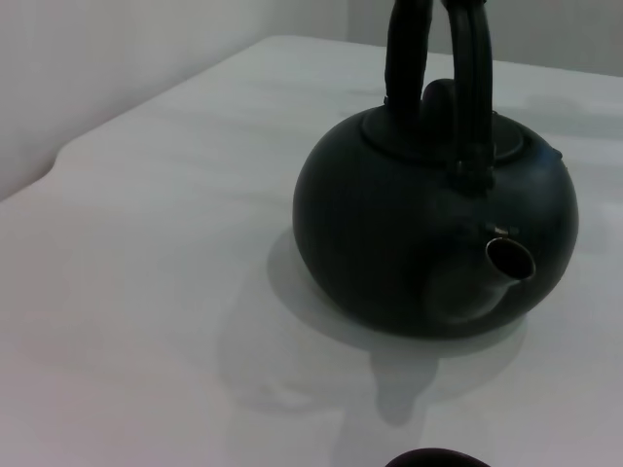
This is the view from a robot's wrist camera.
the pale wall seen at column 117, row 58 range from camera	50 cm
which farther the point at column 464, row 195 vs the point at column 201, row 86	The point at column 201, row 86
closer to camera (the point at column 16, row 357 vs the point at column 67, row 235)	The point at column 16, row 357
